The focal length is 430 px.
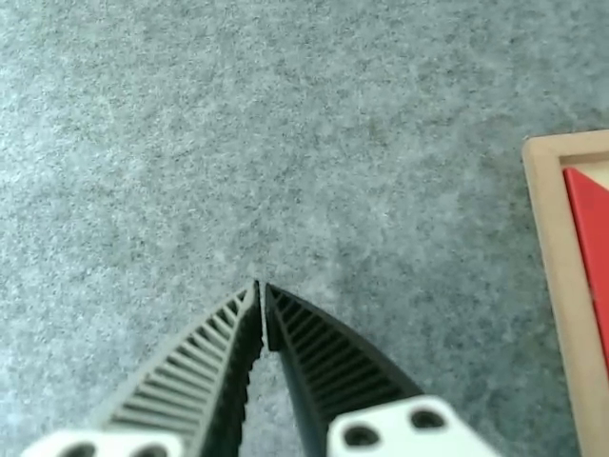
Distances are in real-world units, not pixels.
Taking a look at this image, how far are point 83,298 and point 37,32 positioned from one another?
0.518 feet

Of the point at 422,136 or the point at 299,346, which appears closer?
the point at 299,346

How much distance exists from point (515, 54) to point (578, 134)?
4.6 cm

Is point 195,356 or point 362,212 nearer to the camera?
point 195,356

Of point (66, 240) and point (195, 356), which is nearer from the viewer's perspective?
point (195, 356)

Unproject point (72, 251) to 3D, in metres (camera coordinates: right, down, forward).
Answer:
(-0.098, 0.008, 0.185)

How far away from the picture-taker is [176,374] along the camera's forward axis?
0.09 m

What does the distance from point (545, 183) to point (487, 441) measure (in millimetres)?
91

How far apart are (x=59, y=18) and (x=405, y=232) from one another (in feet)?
0.72

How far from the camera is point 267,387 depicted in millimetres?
153

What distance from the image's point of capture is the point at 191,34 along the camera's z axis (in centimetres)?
21.5

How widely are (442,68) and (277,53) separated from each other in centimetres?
7.5

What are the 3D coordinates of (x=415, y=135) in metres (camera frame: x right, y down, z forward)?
(0.047, -0.040, 0.177)

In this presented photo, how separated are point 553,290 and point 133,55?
214 millimetres

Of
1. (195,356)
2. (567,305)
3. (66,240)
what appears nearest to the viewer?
(195,356)

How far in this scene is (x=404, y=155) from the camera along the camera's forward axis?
175 millimetres

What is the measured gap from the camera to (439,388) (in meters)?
0.14

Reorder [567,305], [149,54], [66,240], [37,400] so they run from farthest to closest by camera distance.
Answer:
[149,54], [66,240], [37,400], [567,305]

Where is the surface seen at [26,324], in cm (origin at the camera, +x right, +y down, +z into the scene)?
(-11.3, 3.7, 17.7)

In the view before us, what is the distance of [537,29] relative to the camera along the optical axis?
0.18m

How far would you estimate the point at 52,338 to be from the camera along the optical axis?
17.3 cm

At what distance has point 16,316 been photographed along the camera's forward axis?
0.18 metres

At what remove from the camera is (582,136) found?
160 millimetres
